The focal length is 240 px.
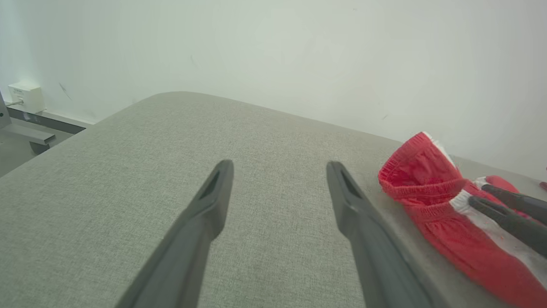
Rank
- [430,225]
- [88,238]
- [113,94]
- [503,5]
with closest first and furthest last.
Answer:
[88,238], [430,225], [503,5], [113,94]

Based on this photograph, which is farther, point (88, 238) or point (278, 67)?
point (278, 67)

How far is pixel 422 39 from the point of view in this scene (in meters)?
0.56

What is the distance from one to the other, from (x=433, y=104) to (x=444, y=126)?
80mm

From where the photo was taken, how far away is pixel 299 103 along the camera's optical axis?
0.67 metres

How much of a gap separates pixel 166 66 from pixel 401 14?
25.26 inches

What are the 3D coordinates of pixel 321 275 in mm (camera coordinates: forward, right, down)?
(212, 43, 108)

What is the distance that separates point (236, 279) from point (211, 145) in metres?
0.19

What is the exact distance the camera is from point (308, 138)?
1.312 ft

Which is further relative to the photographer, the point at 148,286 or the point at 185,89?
the point at 185,89

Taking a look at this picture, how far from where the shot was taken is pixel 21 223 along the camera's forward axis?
0.20 meters

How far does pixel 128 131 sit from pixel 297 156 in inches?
9.98

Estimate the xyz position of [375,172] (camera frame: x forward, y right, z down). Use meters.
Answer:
(0.346, 0.151, 0.028)

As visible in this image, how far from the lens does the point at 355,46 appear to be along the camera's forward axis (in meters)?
0.58

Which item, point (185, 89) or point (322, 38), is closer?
point (322, 38)

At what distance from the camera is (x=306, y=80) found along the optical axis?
63.9 cm

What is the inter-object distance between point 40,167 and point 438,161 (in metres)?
0.44

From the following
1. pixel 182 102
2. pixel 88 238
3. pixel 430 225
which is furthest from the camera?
pixel 182 102

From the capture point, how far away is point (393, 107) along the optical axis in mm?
651

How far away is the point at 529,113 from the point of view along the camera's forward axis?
2.018 ft

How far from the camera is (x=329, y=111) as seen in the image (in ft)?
2.22

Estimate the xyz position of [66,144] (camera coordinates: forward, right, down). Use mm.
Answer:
(301, -279, -12)

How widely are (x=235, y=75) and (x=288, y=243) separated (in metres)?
0.54
